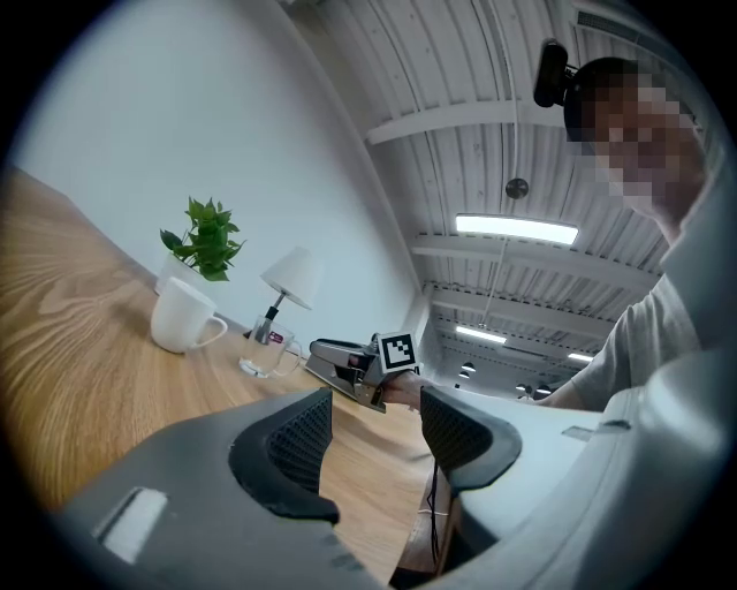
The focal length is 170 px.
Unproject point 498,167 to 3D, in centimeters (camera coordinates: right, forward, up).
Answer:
(141.2, 141.1, 142.4)

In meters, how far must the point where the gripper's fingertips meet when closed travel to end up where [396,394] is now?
0.22

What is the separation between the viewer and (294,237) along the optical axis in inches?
49.76

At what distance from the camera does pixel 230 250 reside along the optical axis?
0.38 metres

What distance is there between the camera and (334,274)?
168.1cm

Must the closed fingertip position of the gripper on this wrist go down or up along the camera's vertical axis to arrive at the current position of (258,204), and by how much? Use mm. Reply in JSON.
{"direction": "up", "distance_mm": 672}

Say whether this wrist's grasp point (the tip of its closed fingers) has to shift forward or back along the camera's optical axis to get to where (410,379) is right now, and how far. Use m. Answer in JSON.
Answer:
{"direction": "forward", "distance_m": 0.174}

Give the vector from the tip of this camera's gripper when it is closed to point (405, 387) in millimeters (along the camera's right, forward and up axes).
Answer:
(53, 169, -106)

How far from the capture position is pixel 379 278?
233.6 cm

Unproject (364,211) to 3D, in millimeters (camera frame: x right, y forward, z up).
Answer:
(-69, 1867, 964)

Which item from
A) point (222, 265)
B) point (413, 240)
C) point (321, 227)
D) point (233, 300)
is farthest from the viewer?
point (413, 240)

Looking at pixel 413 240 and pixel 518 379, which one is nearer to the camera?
pixel 413 240

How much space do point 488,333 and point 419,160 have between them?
4.00m

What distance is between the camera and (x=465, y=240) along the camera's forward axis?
92.98 inches

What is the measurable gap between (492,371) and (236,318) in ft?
17.72

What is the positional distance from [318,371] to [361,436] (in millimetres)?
302

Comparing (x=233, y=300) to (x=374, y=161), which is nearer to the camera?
(x=233, y=300)

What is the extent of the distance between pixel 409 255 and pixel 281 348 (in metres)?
2.66

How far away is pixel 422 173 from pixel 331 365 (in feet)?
7.88

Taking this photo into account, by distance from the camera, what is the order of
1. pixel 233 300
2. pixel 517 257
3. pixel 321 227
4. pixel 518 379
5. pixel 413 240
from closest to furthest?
pixel 233 300 → pixel 321 227 → pixel 517 257 → pixel 413 240 → pixel 518 379

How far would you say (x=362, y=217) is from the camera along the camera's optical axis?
6.091ft

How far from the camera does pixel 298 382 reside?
0.38 metres

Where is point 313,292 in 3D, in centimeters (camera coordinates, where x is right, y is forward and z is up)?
(-20.8, 62.2, 1.4)

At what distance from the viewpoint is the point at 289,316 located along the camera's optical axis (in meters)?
1.38

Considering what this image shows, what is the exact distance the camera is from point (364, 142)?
149.0 centimetres

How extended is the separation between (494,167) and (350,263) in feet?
6.46

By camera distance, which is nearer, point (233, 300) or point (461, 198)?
point (233, 300)
